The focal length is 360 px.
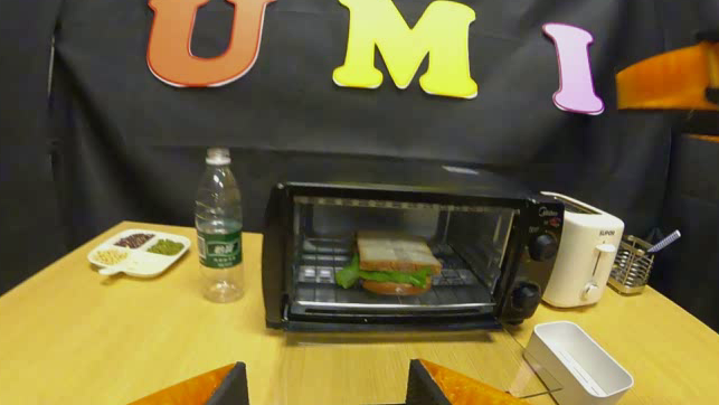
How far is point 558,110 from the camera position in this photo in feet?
2.512

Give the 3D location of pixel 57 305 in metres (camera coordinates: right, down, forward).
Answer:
(-0.382, 0.146, 0.314)

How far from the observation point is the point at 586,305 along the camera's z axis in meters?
0.454

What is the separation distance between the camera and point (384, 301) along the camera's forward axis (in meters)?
0.382

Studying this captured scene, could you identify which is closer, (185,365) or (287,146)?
(185,365)

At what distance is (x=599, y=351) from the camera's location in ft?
0.934

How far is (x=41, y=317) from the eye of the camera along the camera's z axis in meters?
0.283

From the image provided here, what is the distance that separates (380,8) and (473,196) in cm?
61.2

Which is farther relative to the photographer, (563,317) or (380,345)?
(563,317)

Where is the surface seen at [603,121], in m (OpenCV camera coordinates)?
(0.646, -0.248, 0.761)

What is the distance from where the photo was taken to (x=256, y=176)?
0.737m

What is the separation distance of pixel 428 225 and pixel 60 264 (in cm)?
61.3

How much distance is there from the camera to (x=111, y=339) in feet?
0.959

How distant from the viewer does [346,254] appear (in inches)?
18.62

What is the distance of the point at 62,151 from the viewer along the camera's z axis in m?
0.623

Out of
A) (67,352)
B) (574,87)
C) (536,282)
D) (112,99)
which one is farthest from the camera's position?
(574,87)

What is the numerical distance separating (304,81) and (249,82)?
118 millimetres

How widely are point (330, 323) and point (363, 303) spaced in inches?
1.75

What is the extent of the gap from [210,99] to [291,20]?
0.266m

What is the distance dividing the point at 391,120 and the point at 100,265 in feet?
2.095

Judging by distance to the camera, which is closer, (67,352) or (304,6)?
(67,352)

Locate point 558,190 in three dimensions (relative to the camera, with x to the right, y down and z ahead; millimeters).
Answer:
(506, -38, 808)

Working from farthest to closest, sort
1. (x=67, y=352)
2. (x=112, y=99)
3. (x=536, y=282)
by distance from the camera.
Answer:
1. (x=112, y=99)
2. (x=536, y=282)
3. (x=67, y=352)
